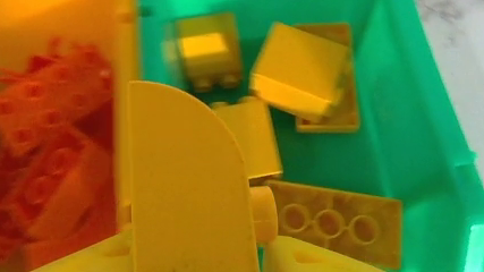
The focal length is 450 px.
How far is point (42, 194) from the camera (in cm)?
20.5
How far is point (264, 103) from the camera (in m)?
0.23
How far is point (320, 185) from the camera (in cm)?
23.7
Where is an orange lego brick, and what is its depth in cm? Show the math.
Position in the image: (58, 188)
Opposite edges: (28, 232), (91, 141)
Span in the image = sqrt((91 - 28)^2 + (232 - 141)^2) = 111 px
True span: about 4.8 cm
Depth = focal length * true span / span in the image = 450 * 4.8 / 111 = 19.5 cm
